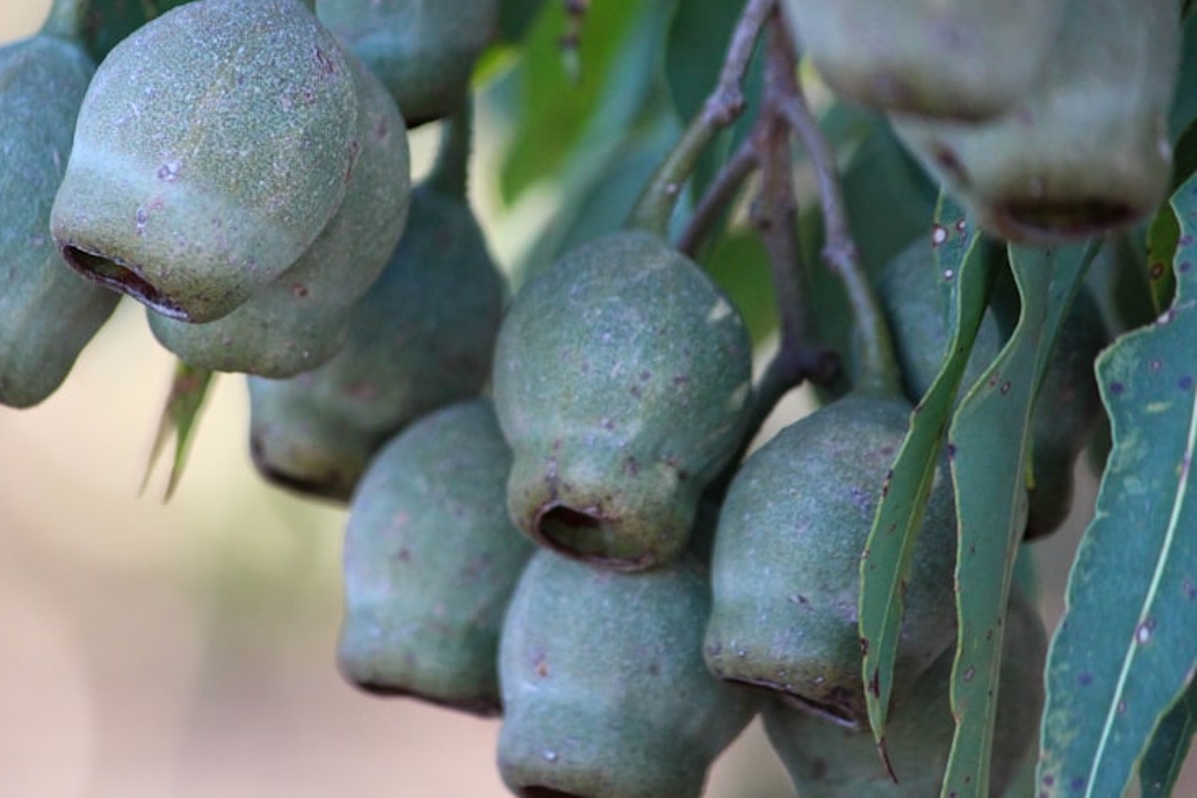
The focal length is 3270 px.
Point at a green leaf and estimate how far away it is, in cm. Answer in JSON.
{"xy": [916, 458], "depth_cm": 33.4}
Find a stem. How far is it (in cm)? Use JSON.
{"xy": [836, 231], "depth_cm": 38.1}
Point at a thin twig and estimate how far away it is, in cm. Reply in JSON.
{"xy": [712, 112], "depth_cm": 38.8}
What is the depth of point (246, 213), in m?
0.323
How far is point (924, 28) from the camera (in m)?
0.272
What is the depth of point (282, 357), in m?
0.350
